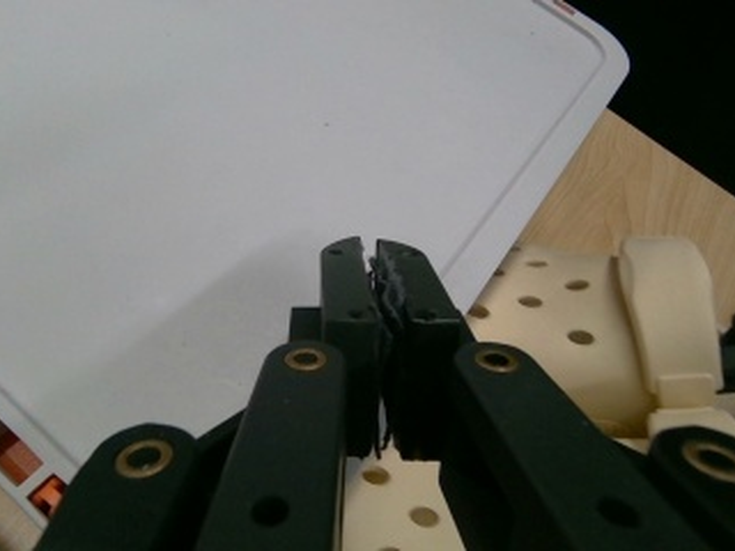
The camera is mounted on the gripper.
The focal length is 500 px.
[INFO] depth order the spot at pixel 710,81 vs the spot at pixel 132,262 - farther: The spot at pixel 710,81.
[INFO] distant one of the spot at pixel 364,106, the box lid @ 178,148: The spot at pixel 364,106.
[INFO] farther object (the spot at pixel 79,33 | the spot at pixel 499,301): The spot at pixel 499,301.
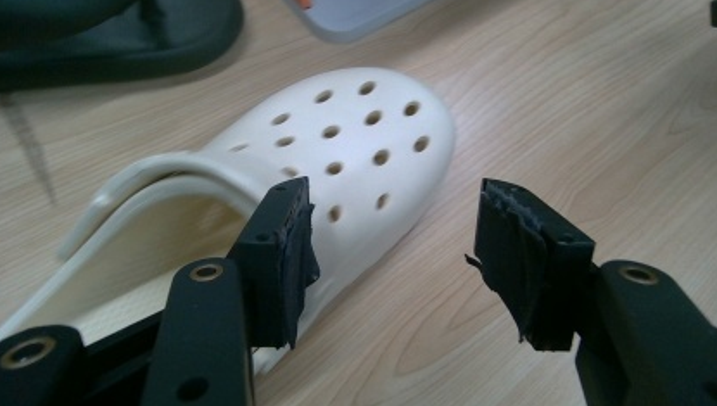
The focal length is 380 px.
[INFO] depth order the spot at pixel 311,104 vs the spot at pixel 88,163 - farther: The spot at pixel 88,163.
[INFO] distant one of the spot at pixel 360,393, the clog @ 337,158: The spot at pixel 360,393.
[INFO] farther object (the spot at pixel 258,147 | the spot at pixel 500,128): The spot at pixel 500,128.
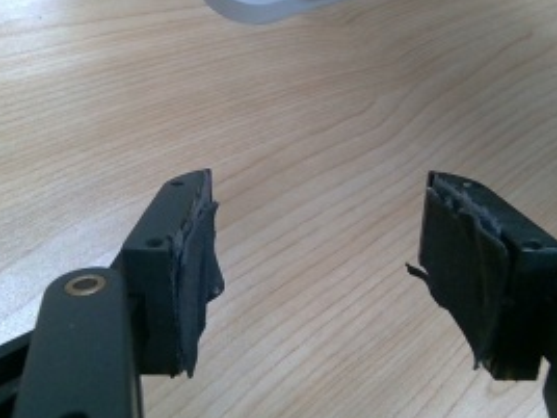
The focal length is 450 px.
[INFO] depth order the spot at pixel 127,263 vs the spot at pixel 352,348 - farther: The spot at pixel 352,348.
[INFO] distant one of the spot at pixel 204,394, the spot at pixel 175,225: The spot at pixel 204,394.
[INFO] farther object (the spot at pixel 192,250 | the spot at pixel 287,267): The spot at pixel 287,267.
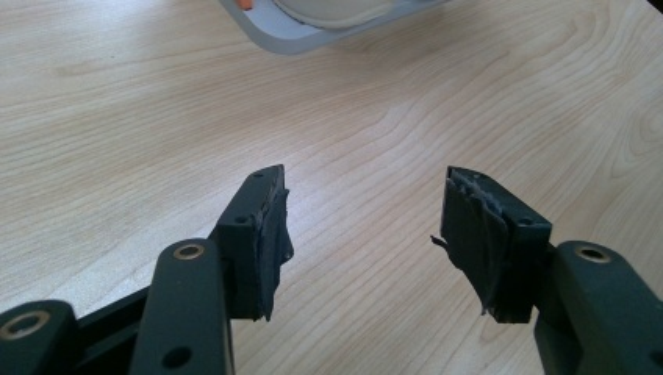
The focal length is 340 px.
[INFO] depth order the rack @ 274,30 vs the spot at pixel 161,157 - farther: The rack @ 274,30.
[INFO] distant one of the spot at pixel 377,52, the spot at pixel 150,294: The spot at pixel 377,52.
[INFO] farther object (the spot at pixel 254,52 | the spot at pixel 598,96): The spot at pixel 598,96.
